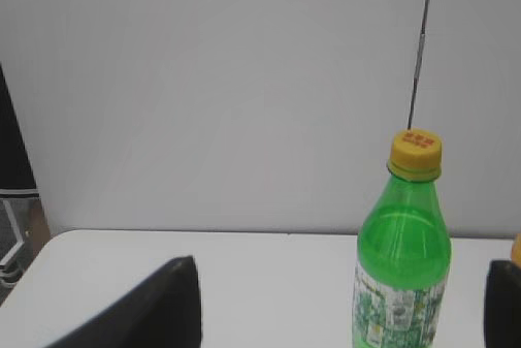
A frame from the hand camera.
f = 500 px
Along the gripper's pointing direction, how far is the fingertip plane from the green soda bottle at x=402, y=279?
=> 14.9cm
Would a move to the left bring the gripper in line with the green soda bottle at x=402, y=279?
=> No
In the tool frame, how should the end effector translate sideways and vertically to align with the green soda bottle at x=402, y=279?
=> Right by 3.7cm and down by 9.4cm
